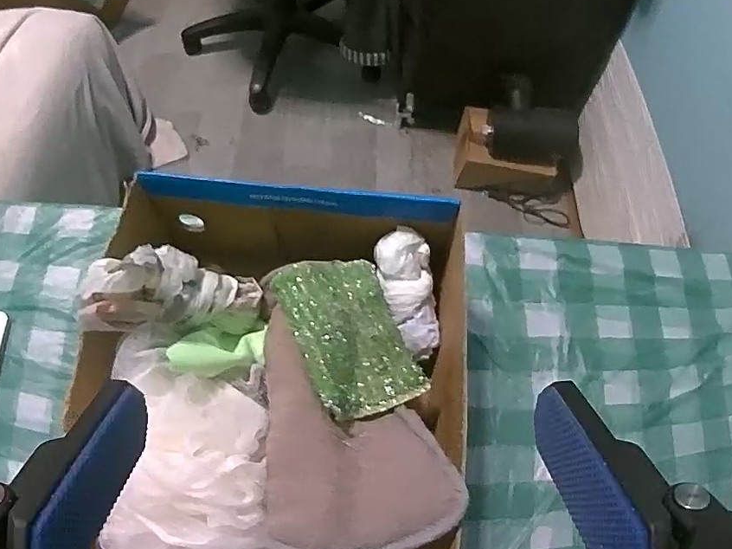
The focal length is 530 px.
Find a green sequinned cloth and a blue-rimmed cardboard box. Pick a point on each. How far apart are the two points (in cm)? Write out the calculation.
Green sequinned cloth: pixel (350, 348), depth ≈ 31.3 cm
Blue-rimmed cardboard box: pixel (290, 198), depth ≈ 34.3 cm
Gap in the image plane ≈ 9.9 cm
Depth gap = 34.3 - 31.3 = 3.0 cm
Distance = sqrt(gap in the image plane^2 + depth gap^2) = sqrt(9.9^2 + 3.0^2) = 10.3 cm
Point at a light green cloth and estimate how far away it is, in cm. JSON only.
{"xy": [216, 348], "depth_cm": 30.8}
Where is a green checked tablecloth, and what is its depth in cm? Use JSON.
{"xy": [653, 348], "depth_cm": 39.7}
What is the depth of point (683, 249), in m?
0.44
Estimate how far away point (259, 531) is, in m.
0.24
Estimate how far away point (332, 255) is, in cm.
40.4
